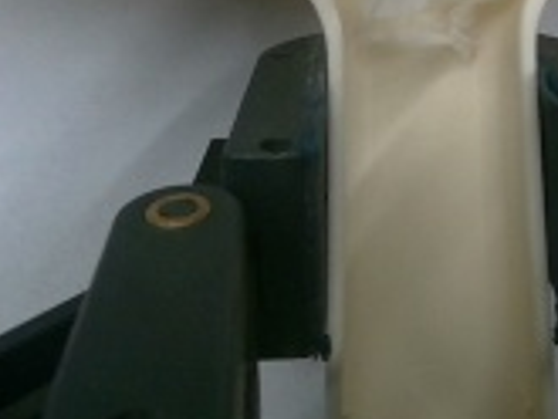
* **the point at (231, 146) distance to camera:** 7.1 cm
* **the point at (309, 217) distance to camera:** 7.1 cm
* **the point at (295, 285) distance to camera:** 7.3 cm
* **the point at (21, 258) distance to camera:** 12.4 cm
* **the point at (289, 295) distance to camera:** 7.3 cm
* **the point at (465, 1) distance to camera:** 8.9 cm
